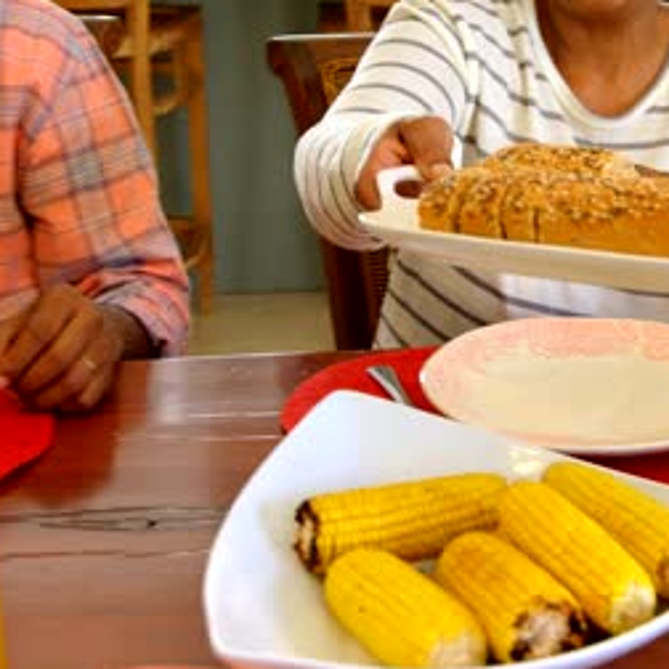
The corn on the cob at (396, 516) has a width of 4 centimetres.
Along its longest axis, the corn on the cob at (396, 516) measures 12 centimetres.
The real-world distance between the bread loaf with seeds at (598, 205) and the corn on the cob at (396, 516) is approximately 32 centimetres.
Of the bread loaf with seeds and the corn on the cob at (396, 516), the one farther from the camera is the bread loaf with seeds.
